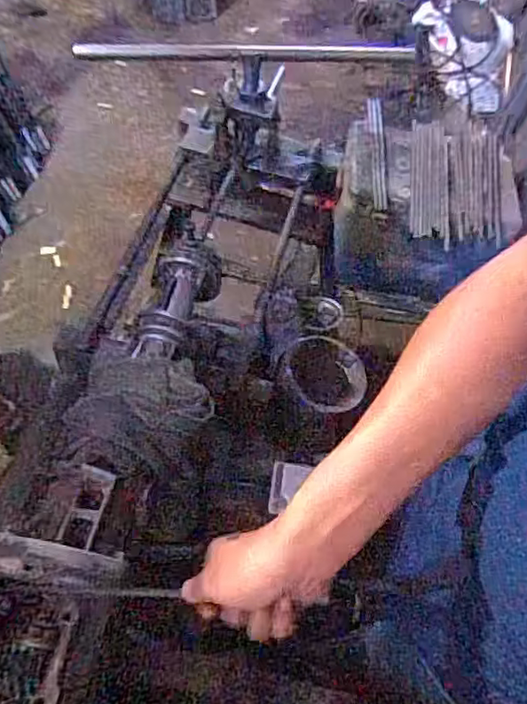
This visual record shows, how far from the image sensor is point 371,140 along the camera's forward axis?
1.557 metres

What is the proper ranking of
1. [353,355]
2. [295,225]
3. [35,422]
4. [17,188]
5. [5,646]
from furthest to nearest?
[17,188], [35,422], [295,225], [353,355], [5,646]

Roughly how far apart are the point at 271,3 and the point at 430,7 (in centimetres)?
68.4

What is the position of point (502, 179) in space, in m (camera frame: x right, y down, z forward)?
(0.756, -0.538, 1.733)

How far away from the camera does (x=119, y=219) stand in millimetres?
1876

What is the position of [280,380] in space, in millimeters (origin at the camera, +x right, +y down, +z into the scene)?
(30, 42, 829)

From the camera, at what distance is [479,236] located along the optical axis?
1.539 meters

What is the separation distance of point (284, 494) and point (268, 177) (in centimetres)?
55.6

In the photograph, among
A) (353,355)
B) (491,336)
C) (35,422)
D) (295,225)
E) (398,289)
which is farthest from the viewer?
(398,289)

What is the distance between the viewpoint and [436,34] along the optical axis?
7.411ft

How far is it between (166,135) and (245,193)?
1.363m

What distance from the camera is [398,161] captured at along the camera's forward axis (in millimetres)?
1539

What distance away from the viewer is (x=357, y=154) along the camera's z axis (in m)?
1.517

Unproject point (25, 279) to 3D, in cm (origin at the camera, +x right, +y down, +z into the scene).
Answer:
(-65.8, -20.2, 171.3)

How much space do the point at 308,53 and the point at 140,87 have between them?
1.418m

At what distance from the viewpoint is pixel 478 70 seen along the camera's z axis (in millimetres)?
2225

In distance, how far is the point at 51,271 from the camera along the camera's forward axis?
1737 mm

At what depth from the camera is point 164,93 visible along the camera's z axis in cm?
213.6

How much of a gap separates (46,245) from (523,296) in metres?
1.653

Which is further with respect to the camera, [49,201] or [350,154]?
[49,201]

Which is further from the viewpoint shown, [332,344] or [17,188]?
[17,188]

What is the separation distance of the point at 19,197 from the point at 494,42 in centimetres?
188.3

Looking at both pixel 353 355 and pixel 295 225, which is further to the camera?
pixel 295 225
